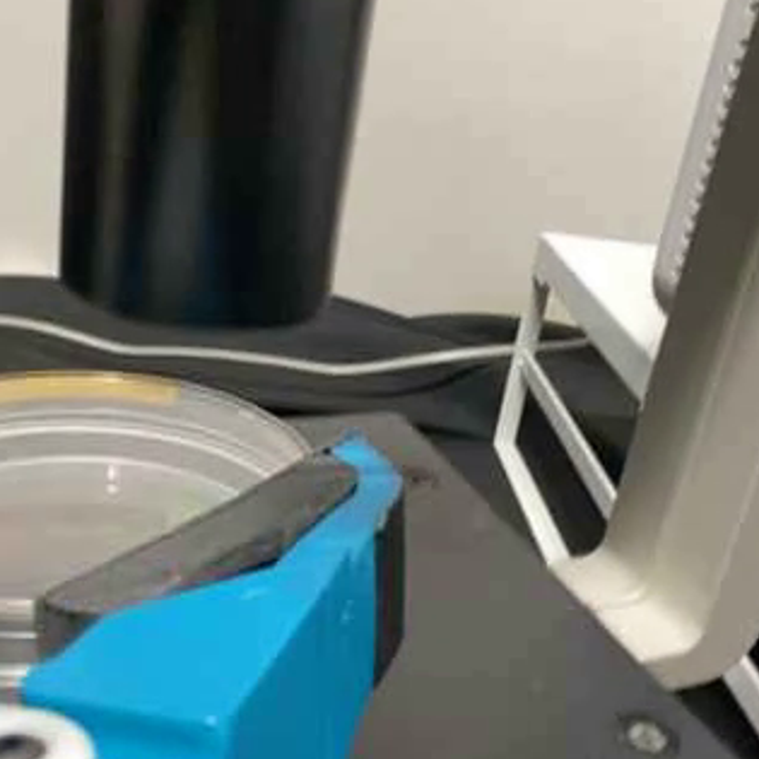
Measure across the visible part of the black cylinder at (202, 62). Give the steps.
Physical span ≈ 4.1 cm
Edge pixels: (68, 49), (358, 79)
Span in pixels = sqrt((358 - 68)^2 + (79 - 49)^2) = 292 px
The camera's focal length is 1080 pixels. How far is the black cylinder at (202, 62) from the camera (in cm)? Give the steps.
Distance = focal length * physical span / span in pixels = 1080 * 4.1 / 292 = 15.2 cm
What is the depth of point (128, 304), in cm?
16.0
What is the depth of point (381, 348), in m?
0.770
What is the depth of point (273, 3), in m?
0.144
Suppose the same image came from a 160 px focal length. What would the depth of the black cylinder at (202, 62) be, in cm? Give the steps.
Distance = focal length * physical span / span in pixels = 160 * 4.1 / 292 = 2.2 cm
